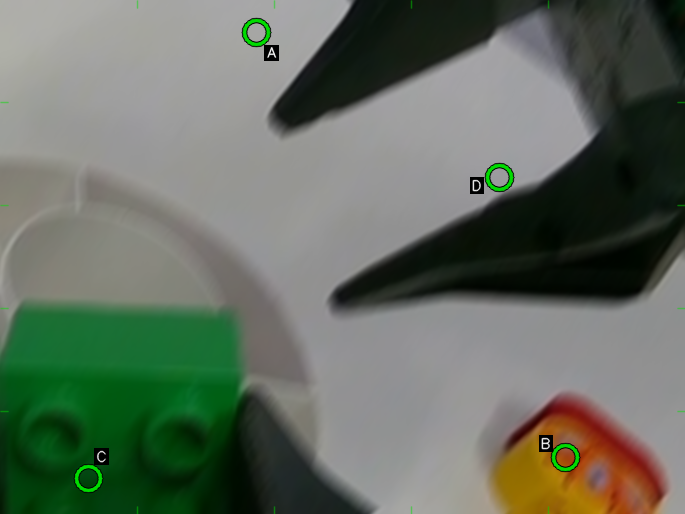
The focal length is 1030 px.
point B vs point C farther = point B
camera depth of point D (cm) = 66.1
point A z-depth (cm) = 63.1
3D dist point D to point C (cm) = 55.0
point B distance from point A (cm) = 31.6
